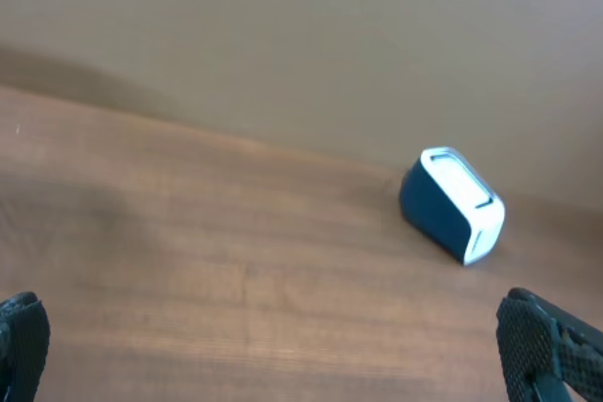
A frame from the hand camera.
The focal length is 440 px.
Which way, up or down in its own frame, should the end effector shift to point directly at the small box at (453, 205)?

down

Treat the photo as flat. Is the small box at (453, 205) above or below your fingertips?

above

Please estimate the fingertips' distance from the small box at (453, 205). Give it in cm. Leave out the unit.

44.6

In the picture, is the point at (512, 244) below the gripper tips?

no

